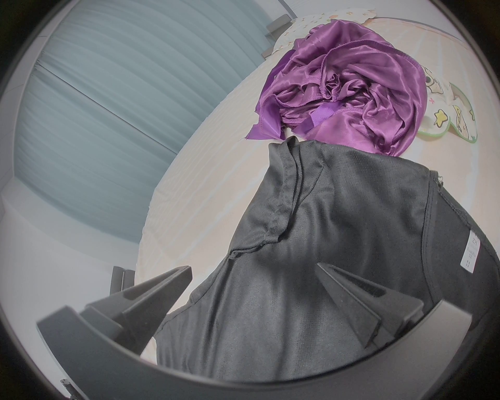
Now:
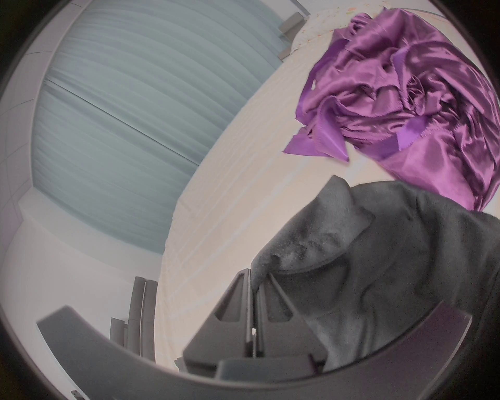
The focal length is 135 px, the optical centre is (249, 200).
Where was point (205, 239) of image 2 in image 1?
[180, 214]
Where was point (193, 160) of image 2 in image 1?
[172, 149]
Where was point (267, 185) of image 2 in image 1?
[231, 163]
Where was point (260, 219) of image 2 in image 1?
[223, 188]
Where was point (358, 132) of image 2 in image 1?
[291, 119]
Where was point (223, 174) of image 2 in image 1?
[199, 159]
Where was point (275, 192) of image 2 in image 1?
[235, 167]
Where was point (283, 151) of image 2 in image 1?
[245, 137]
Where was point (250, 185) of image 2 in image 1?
[218, 165]
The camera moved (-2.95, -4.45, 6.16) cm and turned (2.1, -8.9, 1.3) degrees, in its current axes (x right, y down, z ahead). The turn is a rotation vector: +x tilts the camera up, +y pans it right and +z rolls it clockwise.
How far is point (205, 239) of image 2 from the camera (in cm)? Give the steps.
Match in image 1: (180, 214)
Lens distortion: too large to triangulate
Depth ≈ 34.0 cm
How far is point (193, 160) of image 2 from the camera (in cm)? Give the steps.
Match in image 1: (172, 149)
Lens distortion: too large to triangulate
Depth ≈ 127.2 cm
